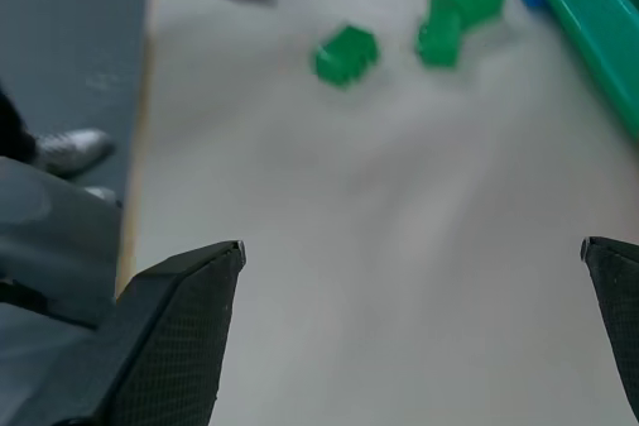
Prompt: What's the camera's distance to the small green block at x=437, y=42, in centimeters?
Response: It's 27.0 centimeters away.

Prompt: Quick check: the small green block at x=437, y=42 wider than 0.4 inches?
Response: Yes

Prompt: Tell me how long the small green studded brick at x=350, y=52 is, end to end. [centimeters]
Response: Approximately 3.7 centimeters.

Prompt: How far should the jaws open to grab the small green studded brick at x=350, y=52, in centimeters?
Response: 2.6 centimeters

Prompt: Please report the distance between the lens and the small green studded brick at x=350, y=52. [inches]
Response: Close to 10.3 inches.

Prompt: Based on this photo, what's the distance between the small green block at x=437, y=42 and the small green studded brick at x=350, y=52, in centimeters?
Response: About 4.8 centimeters, straight-line.

